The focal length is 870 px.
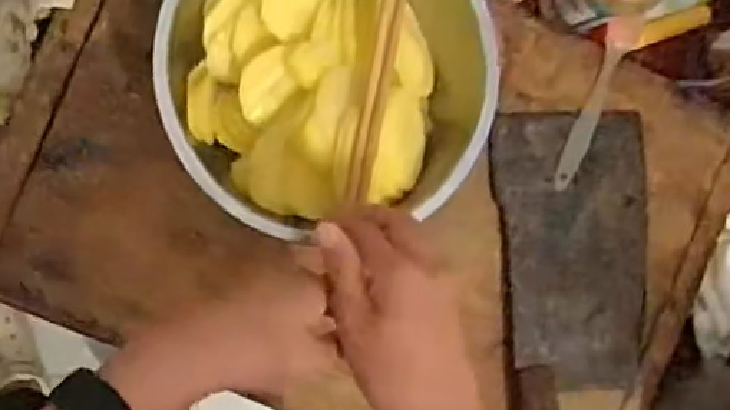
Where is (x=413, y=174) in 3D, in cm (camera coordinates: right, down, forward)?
(3.1, -2.0, 59.7)

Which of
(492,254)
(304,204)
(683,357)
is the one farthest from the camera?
(683,357)

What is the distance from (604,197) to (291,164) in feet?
0.83

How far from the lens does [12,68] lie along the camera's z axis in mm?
573

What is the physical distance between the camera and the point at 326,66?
0.56 metres

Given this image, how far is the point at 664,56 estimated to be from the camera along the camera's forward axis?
719 millimetres

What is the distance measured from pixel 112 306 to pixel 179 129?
0.475 feet

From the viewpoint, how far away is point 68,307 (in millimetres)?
575

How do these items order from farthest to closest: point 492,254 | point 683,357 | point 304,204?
point 683,357
point 492,254
point 304,204

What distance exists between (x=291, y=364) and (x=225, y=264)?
0.20 metres

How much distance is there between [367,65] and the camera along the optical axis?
0.57 m

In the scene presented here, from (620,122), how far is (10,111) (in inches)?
17.57

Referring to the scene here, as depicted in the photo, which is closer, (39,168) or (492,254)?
(39,168)

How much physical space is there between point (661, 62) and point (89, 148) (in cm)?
43.7

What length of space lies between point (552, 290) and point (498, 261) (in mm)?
46

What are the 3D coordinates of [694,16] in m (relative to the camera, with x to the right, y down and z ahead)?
(0.249, -0.143, 0.733)

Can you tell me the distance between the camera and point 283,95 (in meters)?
0.57

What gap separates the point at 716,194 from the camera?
0.72 meters

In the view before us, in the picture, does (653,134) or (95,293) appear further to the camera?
(653,134)

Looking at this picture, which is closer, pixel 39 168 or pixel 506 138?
pixel 39 168

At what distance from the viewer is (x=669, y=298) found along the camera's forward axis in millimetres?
703

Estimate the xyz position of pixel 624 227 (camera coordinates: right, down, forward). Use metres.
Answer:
(0.190, 0.018, 0.691)

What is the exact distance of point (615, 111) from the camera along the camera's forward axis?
696 millimetres
